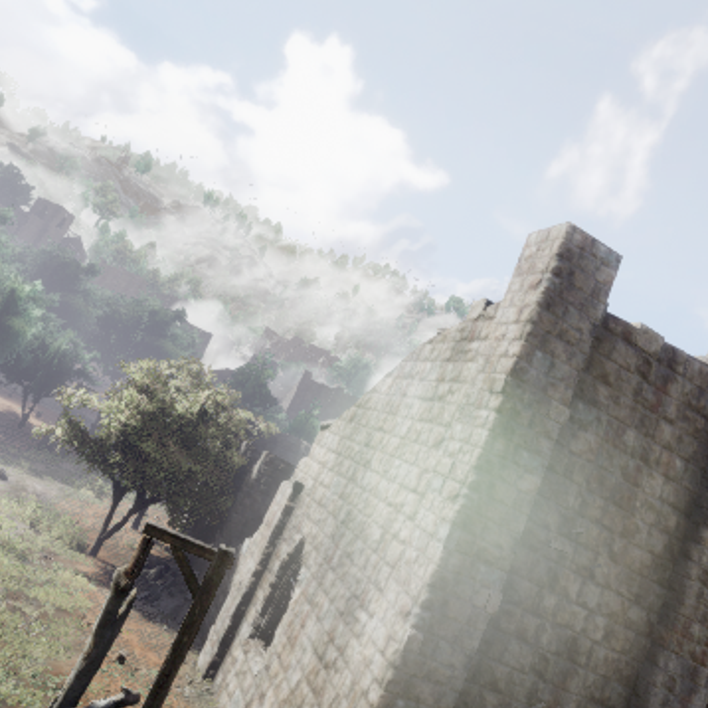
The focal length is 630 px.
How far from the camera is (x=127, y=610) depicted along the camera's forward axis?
14282 millimetres

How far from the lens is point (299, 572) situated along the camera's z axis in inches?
649

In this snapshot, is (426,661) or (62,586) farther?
(62,586)

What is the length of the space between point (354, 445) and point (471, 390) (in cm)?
598

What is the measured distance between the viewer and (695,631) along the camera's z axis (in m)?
11.7

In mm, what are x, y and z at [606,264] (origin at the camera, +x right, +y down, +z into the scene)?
(4622, -1660, 11245)

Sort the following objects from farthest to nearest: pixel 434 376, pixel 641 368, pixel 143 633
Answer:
pixel 143 633 → pixel 434 376 → pixel 641 368

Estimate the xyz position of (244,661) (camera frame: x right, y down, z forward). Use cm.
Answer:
(-279, 796, 1704)

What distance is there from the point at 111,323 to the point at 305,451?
35.7 metres

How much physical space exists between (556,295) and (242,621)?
13373 millimetres

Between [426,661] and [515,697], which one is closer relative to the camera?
[426,661]

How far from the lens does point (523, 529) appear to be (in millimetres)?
10694

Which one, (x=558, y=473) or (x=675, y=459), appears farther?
(x=675, y=459)

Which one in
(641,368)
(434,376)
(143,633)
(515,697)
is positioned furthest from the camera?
(143,633)

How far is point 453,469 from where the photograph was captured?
36.2 ft

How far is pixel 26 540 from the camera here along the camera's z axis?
2345 cm

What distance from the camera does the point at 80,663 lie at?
13845 millimetres

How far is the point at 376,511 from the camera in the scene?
1393 centimetres

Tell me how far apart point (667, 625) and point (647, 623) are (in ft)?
1.12

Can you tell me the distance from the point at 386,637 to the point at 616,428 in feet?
18.3

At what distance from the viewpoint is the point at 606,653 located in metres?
11.6

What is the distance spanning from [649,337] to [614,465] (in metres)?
2.56

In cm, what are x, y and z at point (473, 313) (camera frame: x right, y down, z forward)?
(266, -92, 1368)
